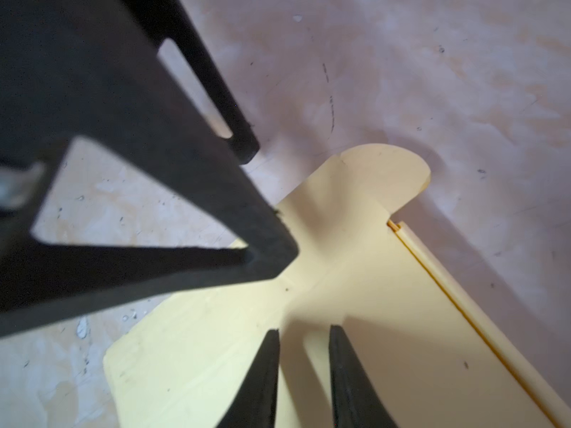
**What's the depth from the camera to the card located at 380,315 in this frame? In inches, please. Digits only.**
3.7

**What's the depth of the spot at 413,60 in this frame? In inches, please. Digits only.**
5.8

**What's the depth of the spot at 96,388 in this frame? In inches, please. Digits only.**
6.4

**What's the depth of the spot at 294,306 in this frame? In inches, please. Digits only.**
4.0

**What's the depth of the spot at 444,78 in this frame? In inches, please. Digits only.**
5.6

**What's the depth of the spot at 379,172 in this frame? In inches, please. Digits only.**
4.3

